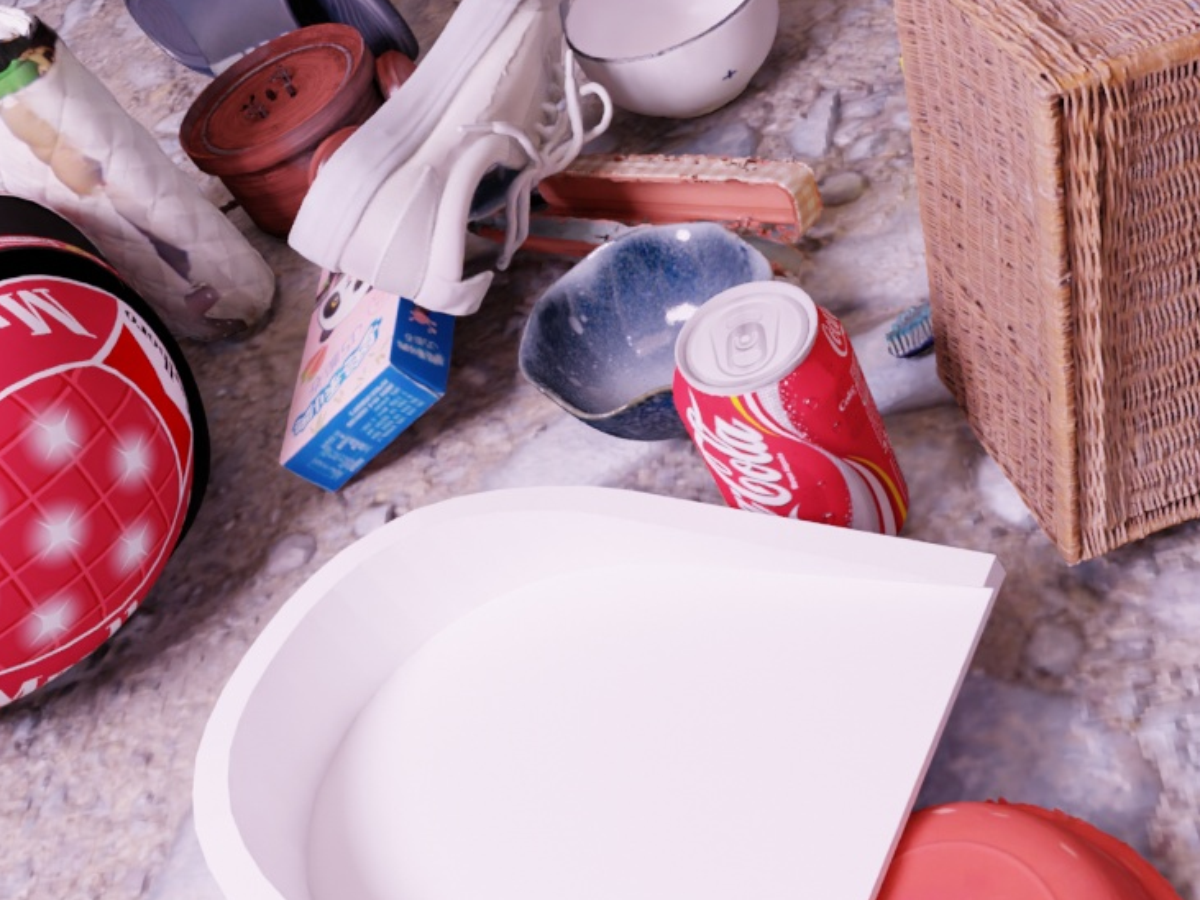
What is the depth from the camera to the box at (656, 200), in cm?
71.5
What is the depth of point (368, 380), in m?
0.70
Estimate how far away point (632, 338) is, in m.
0.61
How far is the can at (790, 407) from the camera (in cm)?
53.9
